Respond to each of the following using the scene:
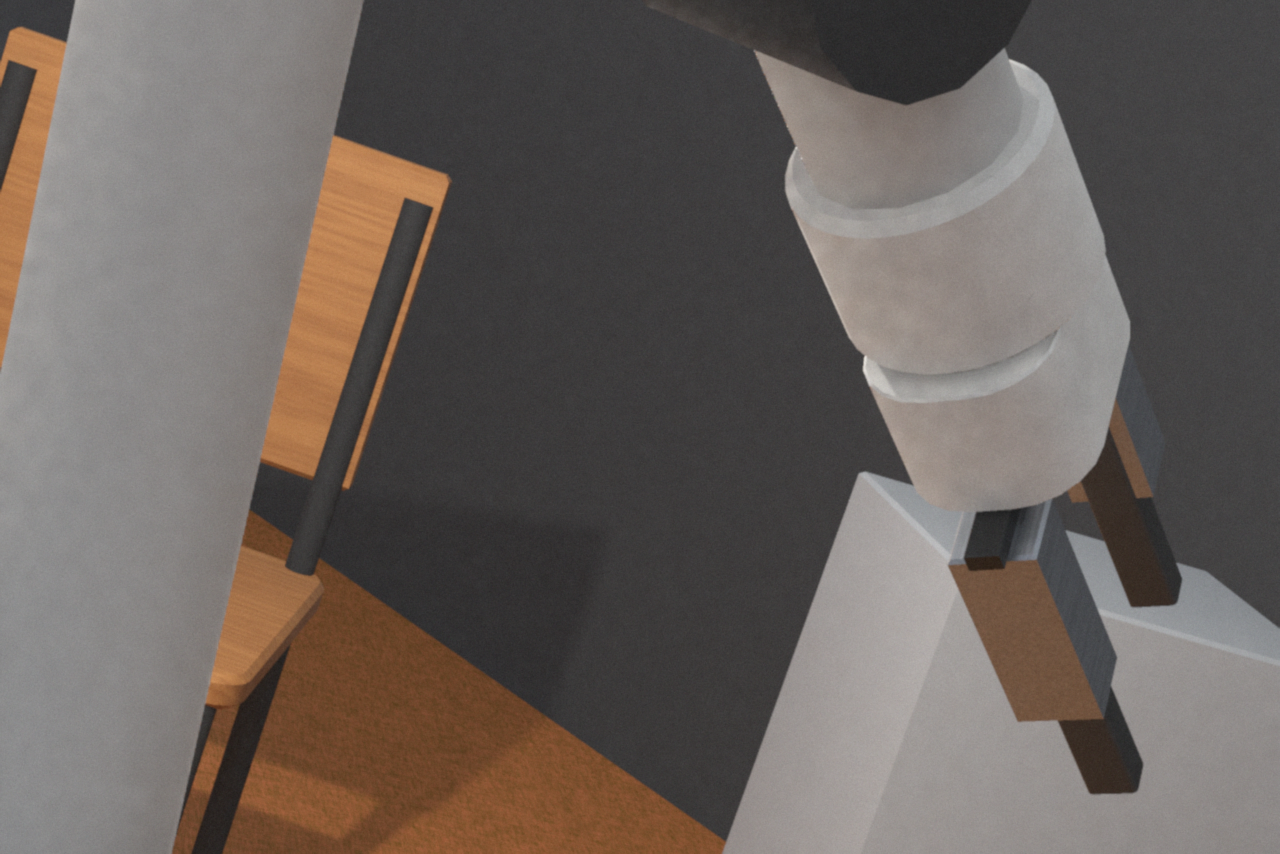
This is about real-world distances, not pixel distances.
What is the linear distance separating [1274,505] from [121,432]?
9.674ft

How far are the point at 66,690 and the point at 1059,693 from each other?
29.8 cm

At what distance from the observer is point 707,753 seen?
405.0 centimetres

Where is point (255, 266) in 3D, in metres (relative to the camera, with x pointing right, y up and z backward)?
(-0.078, 0.033, -0.617)

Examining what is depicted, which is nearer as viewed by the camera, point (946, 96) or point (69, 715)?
point (69, 715)

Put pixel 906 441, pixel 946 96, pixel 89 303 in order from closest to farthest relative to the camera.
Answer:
1. pixel 89 303
2. pixel 946 96
3. pixel 906 441

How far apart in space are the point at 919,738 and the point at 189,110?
1.978 metres

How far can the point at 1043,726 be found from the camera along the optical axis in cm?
254.6

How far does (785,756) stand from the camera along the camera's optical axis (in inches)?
109.37

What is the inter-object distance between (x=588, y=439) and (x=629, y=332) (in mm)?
165

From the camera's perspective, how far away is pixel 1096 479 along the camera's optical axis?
0.875 meters

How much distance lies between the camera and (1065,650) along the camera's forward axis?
0.804 meters

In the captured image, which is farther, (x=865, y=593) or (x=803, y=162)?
(x=865, y=593)

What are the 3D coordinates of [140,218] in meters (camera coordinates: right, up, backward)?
(-0.100, 0.042, -0.607)

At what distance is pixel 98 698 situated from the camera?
0.633m

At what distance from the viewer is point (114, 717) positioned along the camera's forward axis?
0.635 metres

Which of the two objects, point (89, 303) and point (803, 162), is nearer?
point (89, 303)

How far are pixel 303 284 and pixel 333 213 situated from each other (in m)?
0.071

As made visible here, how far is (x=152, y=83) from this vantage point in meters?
0.601

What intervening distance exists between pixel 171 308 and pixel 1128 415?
0.341 metres

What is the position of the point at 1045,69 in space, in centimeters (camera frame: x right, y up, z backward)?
(50.2, 44.3, -376.8)

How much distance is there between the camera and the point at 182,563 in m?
0.632

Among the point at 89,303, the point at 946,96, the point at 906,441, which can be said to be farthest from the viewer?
the point at 906,441
